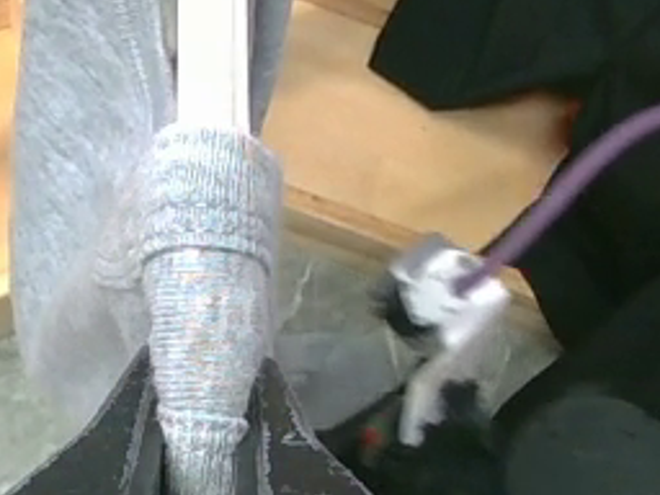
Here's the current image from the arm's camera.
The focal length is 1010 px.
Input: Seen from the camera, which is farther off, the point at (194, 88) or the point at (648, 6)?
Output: the point at (648, 6)
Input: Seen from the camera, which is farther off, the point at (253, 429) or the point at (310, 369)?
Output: the point at (310, 369)
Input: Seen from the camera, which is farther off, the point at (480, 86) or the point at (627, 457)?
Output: the point at (480, 86)
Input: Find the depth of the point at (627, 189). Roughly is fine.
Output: ~638 mm
